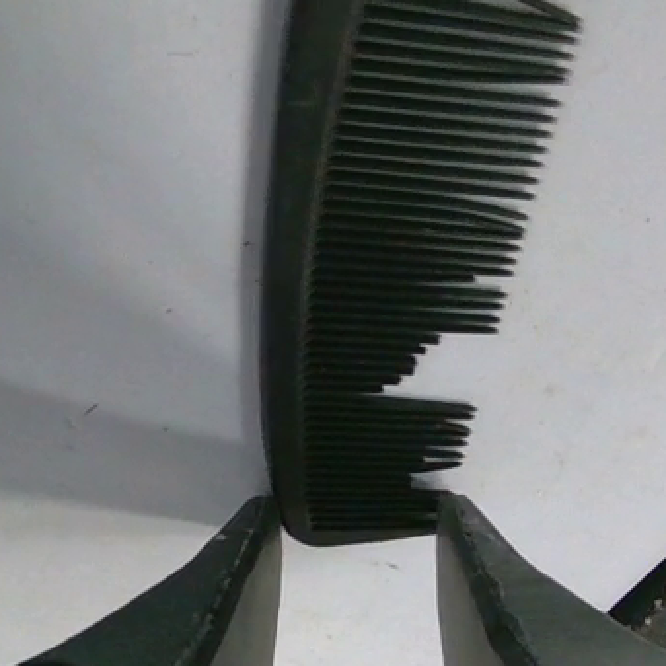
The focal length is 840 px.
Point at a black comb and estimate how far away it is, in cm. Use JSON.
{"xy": [429, 43], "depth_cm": 10.1}
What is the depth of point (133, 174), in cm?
11.0
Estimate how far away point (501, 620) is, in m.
0.087
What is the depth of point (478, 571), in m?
0.103
